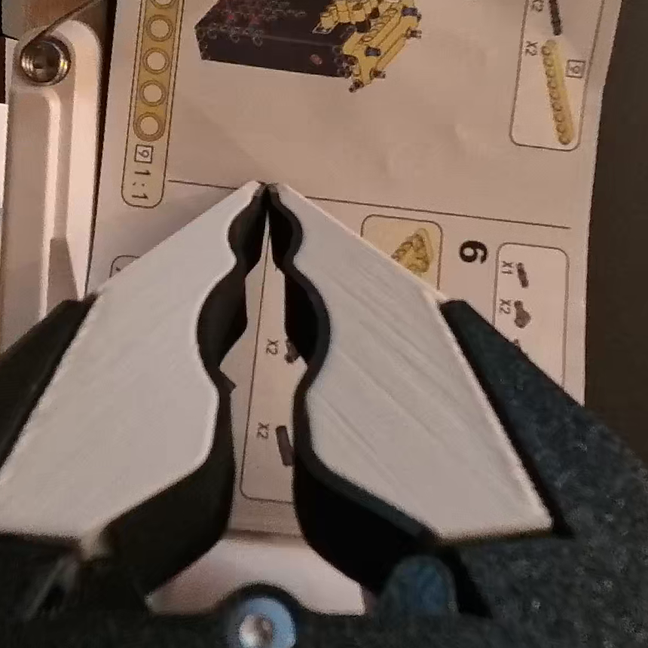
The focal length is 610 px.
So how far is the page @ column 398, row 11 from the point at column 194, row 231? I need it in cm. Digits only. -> 7.7
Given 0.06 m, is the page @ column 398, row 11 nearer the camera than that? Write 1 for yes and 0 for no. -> 0
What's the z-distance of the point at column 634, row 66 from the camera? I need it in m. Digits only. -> 0.137
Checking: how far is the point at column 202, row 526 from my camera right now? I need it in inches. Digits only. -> 2.9
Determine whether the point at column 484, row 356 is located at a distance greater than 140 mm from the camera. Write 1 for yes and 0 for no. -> 0
